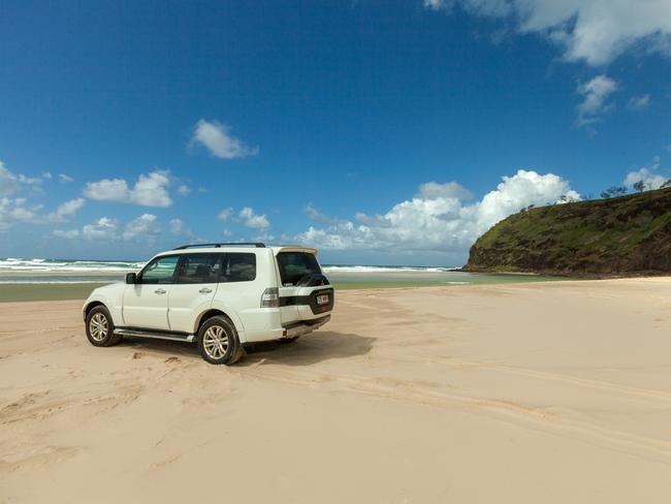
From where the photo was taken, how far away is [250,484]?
9.66ft

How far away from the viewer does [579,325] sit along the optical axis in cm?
1020

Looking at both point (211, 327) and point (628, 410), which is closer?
point (628, 410)

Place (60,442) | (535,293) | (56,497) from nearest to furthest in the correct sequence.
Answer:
(56,497) < (60,442) < (535,293)

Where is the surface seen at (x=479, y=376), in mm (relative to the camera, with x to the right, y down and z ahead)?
(2217, 1915, 5863)

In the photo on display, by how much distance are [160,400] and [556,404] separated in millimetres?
4870

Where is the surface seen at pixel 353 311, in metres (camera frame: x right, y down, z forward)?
(0.64, 2.10, 13.45)

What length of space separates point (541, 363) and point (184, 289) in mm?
6426

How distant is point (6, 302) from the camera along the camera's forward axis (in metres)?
14.8

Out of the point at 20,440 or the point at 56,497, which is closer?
the point at 56,497

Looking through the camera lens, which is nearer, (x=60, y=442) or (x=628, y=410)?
(x=60, y=442)

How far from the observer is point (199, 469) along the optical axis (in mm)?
3154

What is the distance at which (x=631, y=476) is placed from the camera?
9.89 ft

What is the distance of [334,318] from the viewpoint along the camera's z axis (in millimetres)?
11867

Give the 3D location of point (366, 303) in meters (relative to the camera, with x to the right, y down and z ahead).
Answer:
(1.32, 2.14, 15.93)

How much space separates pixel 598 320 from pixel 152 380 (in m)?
11.6

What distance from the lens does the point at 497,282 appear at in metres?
34.4

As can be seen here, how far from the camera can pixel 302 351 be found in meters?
7.66

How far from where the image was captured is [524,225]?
79.9 m

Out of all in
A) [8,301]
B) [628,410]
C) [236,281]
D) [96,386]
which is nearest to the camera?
[628,410]

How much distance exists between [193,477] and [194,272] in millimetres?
4423

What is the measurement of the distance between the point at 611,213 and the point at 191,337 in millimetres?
75277

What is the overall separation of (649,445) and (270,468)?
3.50m
